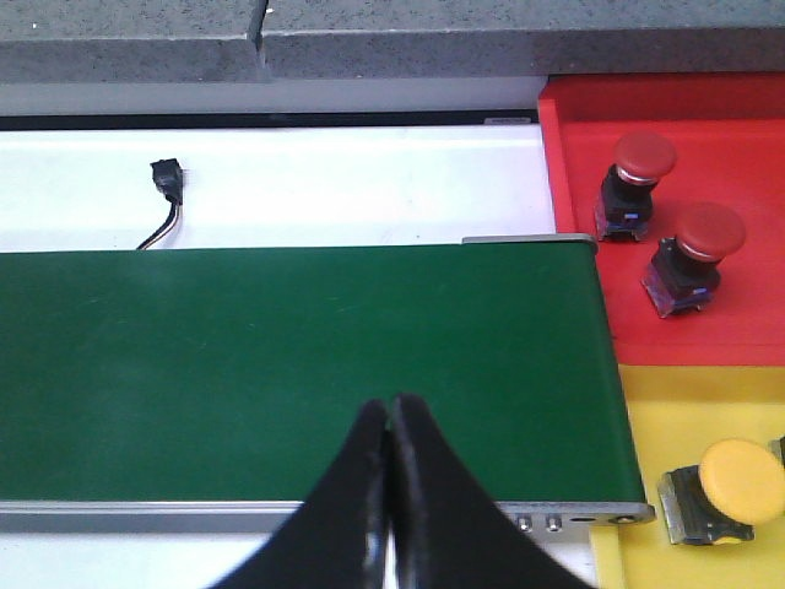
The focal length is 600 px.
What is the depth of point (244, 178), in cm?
49.1
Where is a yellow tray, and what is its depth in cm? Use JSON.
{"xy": [685, 408], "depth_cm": 36.5}
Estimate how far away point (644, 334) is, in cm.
39.4
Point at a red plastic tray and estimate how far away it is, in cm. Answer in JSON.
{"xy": [724, 119], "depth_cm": 49.0}
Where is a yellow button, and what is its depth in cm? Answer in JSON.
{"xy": [742, 477], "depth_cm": 27.3}
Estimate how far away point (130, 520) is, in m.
0.31
